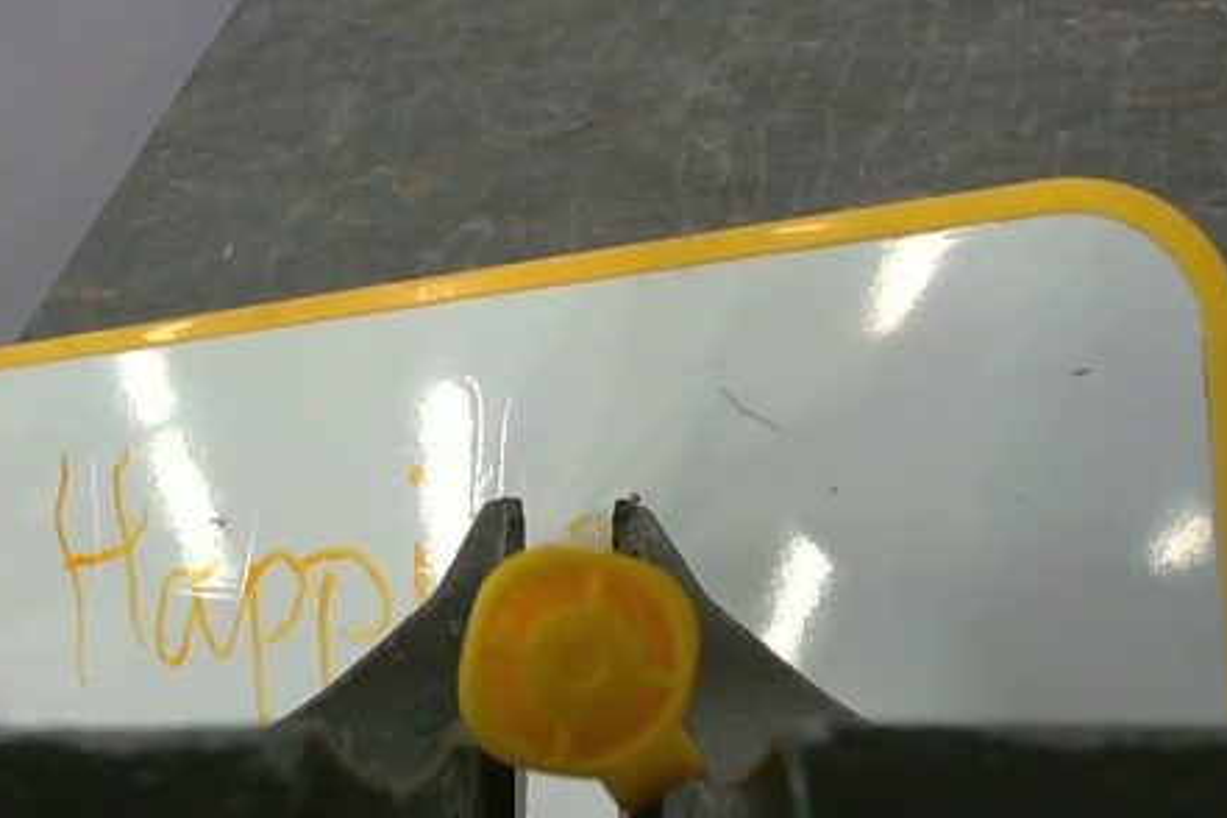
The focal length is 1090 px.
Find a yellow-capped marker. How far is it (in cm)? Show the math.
Pixel: (577, 674)
Opposite edges: (460, 677), (694, 677)
Size in the image = 694 − 460 = 234 px
Real size ≈ 1.8 cm
Distance from the camera = focal length × real size ÷ size in the image = 1090 × 1.8 ÷ 234 = 8.4 cm
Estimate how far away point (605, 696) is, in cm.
7.8
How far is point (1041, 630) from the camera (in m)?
0.18
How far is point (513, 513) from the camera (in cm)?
14.2
